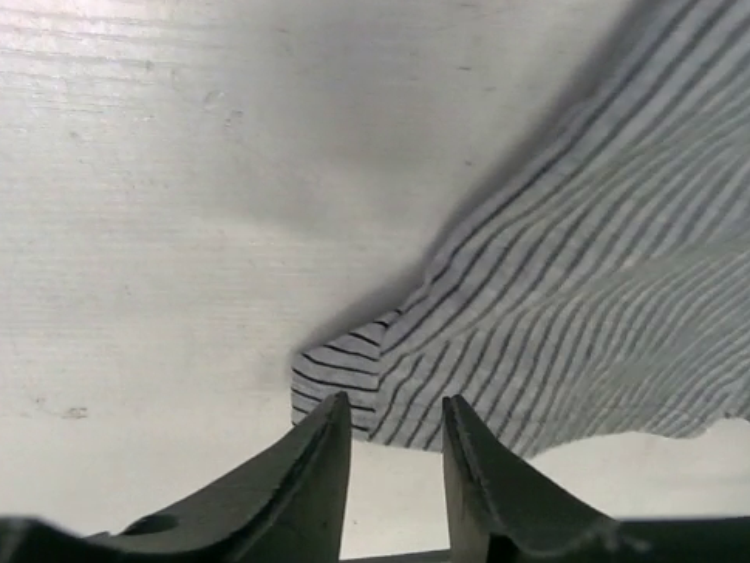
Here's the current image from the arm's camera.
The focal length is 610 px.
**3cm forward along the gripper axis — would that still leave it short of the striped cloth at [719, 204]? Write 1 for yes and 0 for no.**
1

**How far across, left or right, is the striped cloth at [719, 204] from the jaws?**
0.099m to the right

